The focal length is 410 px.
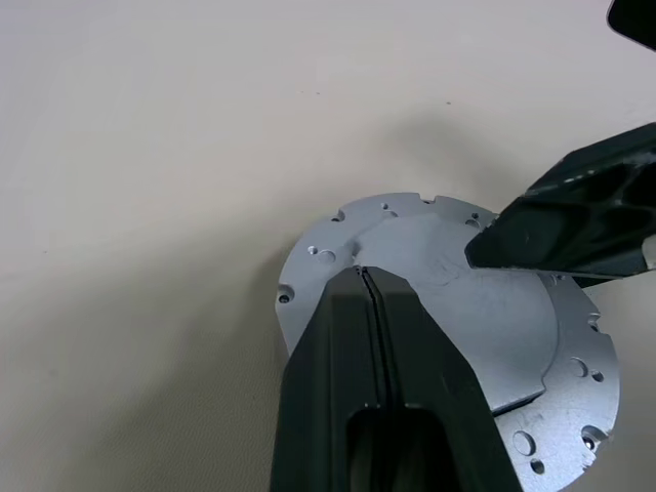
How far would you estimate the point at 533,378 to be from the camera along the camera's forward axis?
0.099 meters

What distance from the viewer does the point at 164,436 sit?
115mm

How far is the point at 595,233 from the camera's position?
0.107m

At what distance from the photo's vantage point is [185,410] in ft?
0.395

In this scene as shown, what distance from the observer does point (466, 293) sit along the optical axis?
0.371 ft

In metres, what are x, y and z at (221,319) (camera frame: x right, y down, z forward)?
(-0.035, 0.025, 0.140)

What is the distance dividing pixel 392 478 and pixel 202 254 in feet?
0.372

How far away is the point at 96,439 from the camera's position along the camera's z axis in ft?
0.370

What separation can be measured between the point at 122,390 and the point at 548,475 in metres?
0.116

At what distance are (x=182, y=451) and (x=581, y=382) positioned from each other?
10.8cm

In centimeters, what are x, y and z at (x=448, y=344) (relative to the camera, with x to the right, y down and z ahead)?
(2.0, 1.6, 6.6)

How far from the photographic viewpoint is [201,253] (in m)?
0.154

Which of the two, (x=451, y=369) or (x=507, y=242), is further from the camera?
(x=507, y=242)

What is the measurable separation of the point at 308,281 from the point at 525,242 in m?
0.063

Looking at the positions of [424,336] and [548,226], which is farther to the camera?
[548,226]

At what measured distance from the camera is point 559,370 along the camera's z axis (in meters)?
0.102
